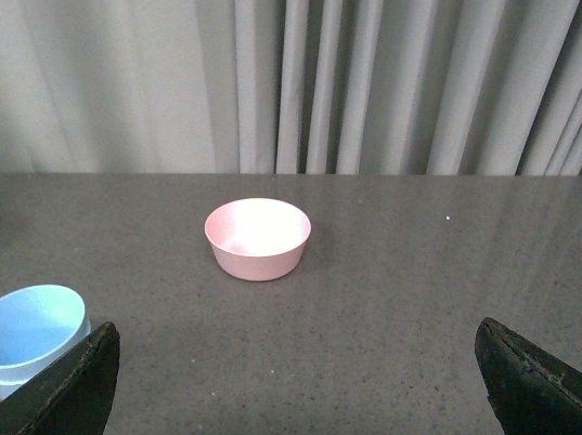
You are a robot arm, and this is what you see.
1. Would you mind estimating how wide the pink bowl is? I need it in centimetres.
11.2
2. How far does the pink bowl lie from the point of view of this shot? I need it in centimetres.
54.1
